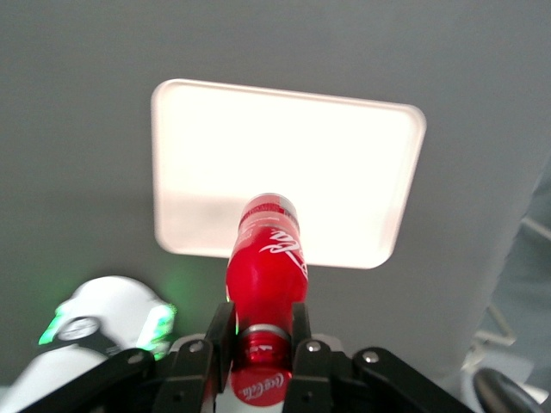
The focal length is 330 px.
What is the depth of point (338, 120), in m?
0.48
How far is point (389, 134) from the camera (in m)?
0.49
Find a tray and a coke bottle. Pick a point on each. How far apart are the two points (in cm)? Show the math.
Tray: pixel (343, 163), depth ~ 50.3 cm
Coke bottle: pixel (267, 267), depth ~ 18.0 cm
Gap in the image plane ~ 14.3 cm
Depth gap = 50.3 - 18.0 = 32.3 cm
Straight-line distance = sqrt(gap in the image plane**2 + depth gap**2) = sqrt(14.3**2 + 32.3**2) = 35.3 cm
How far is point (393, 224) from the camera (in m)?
0.55
